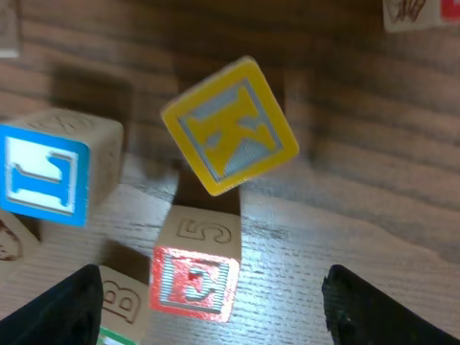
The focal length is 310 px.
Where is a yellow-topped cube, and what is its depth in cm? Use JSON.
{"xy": [223, 119], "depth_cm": 8.6}
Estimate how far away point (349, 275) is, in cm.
8.3
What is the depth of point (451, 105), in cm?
10.9
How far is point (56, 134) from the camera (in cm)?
9.4
